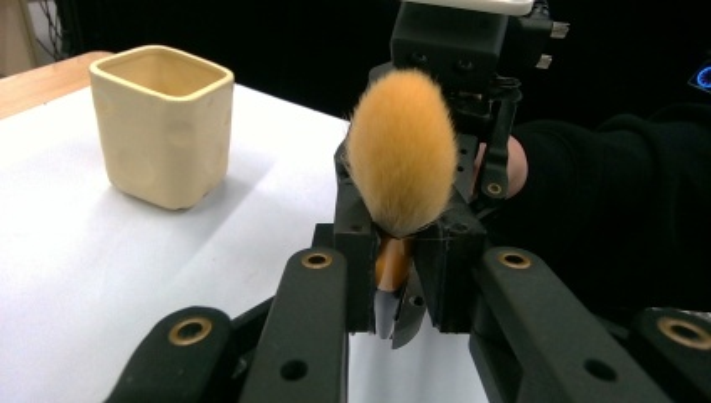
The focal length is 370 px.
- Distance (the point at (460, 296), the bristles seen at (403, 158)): 3.4 cm
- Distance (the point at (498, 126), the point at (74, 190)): 33.8 cm
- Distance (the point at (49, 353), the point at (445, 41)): 27.3 cm
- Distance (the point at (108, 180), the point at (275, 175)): 15.3 cm
